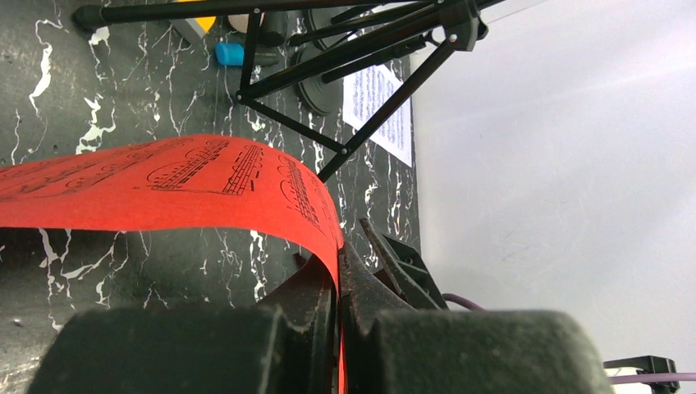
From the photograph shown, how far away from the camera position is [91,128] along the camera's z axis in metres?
0.308

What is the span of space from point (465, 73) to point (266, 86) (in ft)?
2.234

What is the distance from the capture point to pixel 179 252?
0.362 meters

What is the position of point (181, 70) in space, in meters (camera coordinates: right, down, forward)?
(-0.176, -0.144, 0.389)

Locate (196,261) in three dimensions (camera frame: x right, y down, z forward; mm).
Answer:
(-155, 65, 377)

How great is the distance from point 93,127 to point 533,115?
2.757ft

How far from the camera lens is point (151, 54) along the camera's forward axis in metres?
0.362

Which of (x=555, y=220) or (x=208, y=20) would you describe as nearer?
(x=208, y=20)

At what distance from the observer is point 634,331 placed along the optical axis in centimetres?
66.5

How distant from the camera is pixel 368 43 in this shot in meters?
0.328

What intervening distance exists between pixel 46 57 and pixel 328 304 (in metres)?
0.346

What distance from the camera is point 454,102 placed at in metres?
0.923

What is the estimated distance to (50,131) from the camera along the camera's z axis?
0.284 metres

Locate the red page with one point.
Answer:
(165,185)

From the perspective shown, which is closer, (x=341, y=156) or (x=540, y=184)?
(x=341, y=156)

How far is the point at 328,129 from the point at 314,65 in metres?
0.240

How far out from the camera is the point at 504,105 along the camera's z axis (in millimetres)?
852
